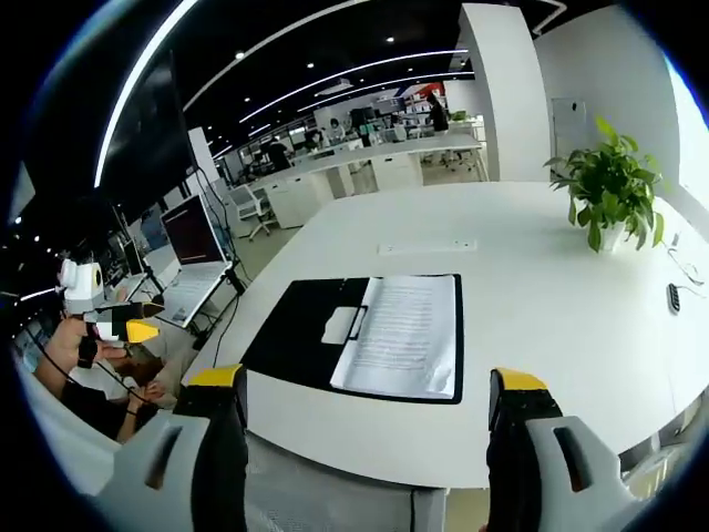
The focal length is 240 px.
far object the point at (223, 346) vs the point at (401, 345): The point at (223, 346)
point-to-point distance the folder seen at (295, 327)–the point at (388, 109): 524.9 cm
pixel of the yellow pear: Yellow pear not found
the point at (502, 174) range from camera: 229.3 cm
